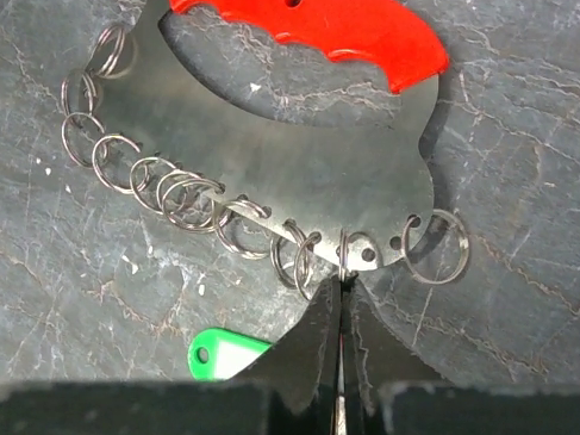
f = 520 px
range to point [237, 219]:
191 millimeters
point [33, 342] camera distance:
227 millimeters
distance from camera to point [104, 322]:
213 millimeters
